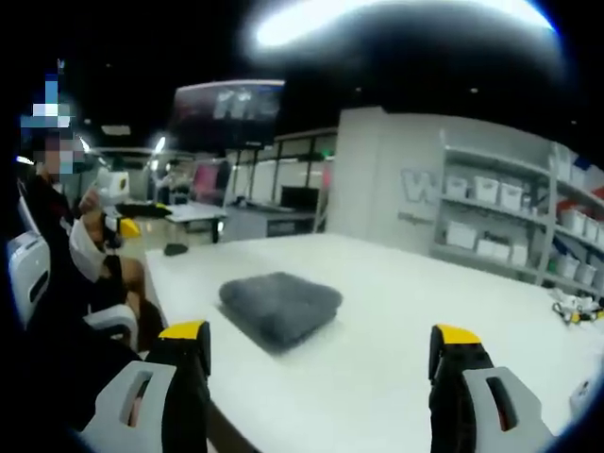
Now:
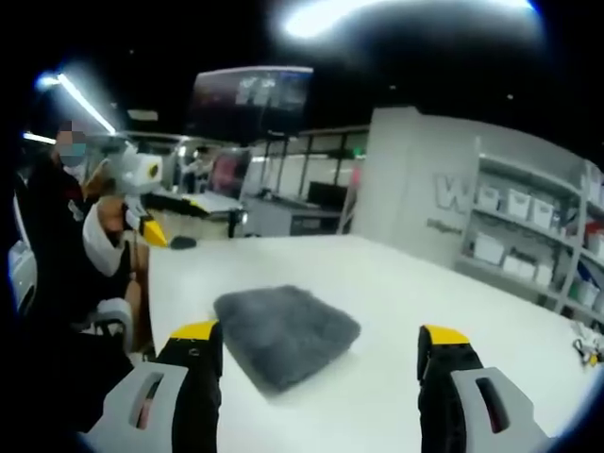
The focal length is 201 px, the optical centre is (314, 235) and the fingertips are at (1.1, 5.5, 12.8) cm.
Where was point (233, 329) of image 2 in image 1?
[238, 307]
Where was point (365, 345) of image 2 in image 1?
[349, 314]
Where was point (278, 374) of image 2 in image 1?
[281, 333]
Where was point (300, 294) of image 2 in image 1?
[289, 277]
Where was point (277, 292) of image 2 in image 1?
[270, 277]
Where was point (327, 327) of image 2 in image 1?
[315, 299]
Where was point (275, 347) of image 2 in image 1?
[275, 314]
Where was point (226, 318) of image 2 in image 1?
[231, 300]
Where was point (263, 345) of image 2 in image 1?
[266, 314]
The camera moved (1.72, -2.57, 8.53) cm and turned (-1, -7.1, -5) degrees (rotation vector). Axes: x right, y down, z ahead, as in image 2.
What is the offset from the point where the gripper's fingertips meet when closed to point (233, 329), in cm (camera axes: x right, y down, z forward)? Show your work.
Match in image 1: (238, 307)
Lens distortion: too large to triangulate
Depth ≈ 25.1 cm
Right of the camera ≈ -11.7 cm
Down from the camera ≈ 13.7 cm
Offset = (right, down, depth) - fingertips = (-11.7, 13.7, 25.1) - (1.1, 5.5, 12.8) = (-12.8, 8.2, 12.3) cm
Between the fingers? no
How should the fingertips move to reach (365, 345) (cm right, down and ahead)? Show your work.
Match in image 1: (349, 314)
Lens distortion: too large to triangulate
Depth ≈ 32.0 cm
Right of the camera ≈ 9.4 cm
Down from the camera ≈ 20.3 cm
Offset = (right, down, depth) - fingertips = (9.4, 20.3, 32.0) - (1.1, 5.5, 12.8) = (8.3, 14.8, 19.2) cm
Between the fingers? no
